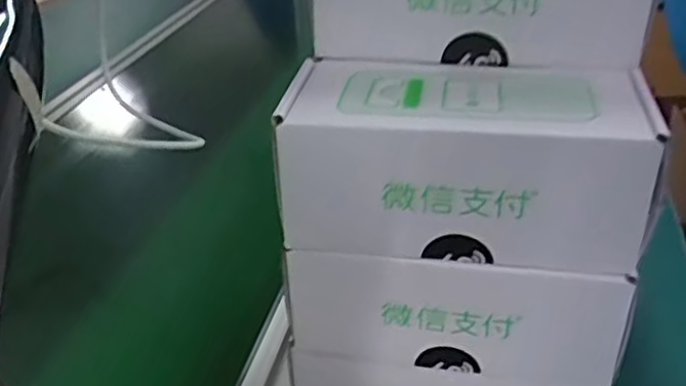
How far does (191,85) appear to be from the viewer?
0.544 metres

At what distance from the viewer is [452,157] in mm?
337

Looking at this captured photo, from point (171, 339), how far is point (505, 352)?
378 mm

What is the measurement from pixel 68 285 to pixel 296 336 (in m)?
0.321

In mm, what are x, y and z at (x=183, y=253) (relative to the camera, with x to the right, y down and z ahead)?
(-145, 54, 630)

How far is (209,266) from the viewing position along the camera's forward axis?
24.99 inches

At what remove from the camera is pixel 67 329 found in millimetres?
658

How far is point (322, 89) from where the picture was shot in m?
0.394

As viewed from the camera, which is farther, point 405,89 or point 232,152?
point 232,152

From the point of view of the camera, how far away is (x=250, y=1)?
0.465 meters

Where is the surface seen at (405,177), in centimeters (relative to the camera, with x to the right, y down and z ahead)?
(3.1, -0.8, 34.8)

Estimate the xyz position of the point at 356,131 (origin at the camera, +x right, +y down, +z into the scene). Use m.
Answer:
(0.006, -0.030, 0.340)

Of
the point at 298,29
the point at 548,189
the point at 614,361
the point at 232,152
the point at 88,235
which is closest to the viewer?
the point at 548,189

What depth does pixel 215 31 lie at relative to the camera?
502mm

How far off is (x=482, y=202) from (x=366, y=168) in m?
0.060

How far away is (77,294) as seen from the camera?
2.129ft

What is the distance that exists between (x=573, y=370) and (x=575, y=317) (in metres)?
0.037

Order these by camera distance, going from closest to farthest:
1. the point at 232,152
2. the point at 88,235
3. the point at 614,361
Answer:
1. the point at 614,361
2. the point at 232,152
3. the point at 88,235

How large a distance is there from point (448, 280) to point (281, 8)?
0.203 m

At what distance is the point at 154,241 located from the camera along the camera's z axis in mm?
628

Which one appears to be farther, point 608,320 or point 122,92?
point 122,92

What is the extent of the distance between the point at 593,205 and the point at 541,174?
0.100 feet

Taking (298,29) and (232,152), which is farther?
(232,152)
